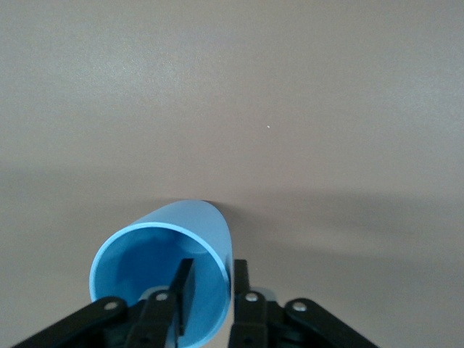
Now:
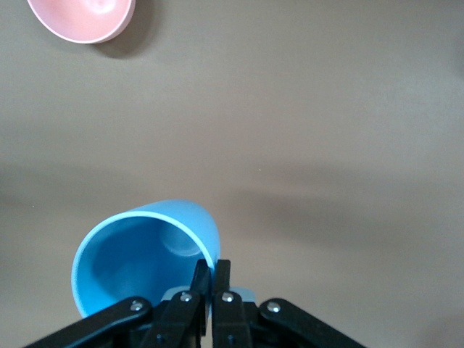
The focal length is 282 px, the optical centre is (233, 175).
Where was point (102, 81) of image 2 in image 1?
out of view
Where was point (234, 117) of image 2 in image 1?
[215, 30]
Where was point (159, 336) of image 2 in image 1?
on the gripper
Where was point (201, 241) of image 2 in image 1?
moved
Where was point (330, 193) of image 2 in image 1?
[405, 167]
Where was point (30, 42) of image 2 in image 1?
out of view
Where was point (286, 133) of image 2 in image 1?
[314, 53]
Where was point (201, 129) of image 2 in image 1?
[157, 58]
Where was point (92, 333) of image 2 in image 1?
on the gripper
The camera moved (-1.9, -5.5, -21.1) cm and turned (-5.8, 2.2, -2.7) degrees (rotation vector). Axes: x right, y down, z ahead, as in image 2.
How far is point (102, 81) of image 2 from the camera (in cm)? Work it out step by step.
In image 1: out of view, so can't triangulate
Estimated depth ≈ 41.9 cm
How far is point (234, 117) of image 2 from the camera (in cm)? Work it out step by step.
In image 1: (215, 30)
Lens distortion: small
With the camera's turn undone = (215, 30) rotated by (5.8, -2.2, 2.7) degrees = (211, -10)
Shift in y = -10 - 117 = -127 px
Pixels from centre = -10 - 175 = -185 px
Depth = (focal length × move down - pixels from centre × move ahead) / shift = (282 × (-5.5) - (-185) × (-21.1)) / (-127) = (-1551 - 3903.5) / (-127) = -5454.5 / (-127) = 42.9 cm
